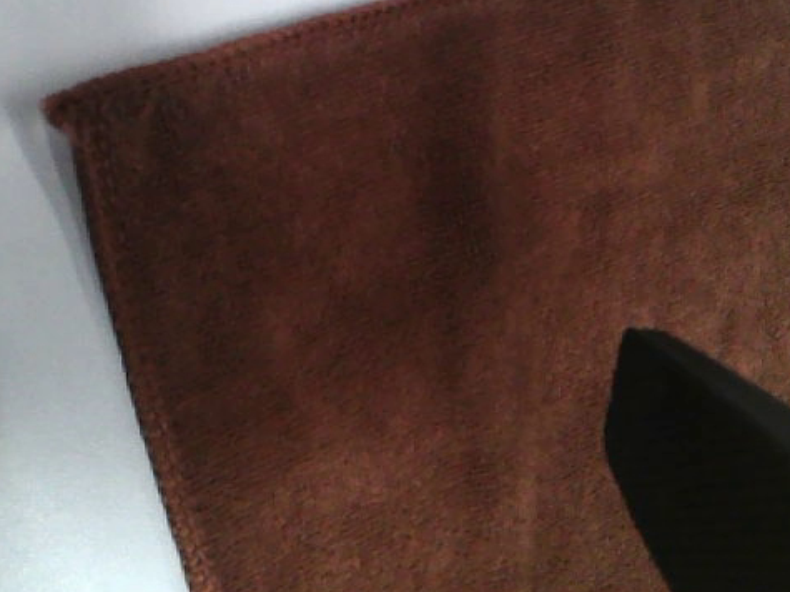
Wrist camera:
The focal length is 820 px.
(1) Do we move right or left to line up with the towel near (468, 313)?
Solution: Right
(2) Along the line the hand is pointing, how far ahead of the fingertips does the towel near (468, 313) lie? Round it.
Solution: 0.04 meters
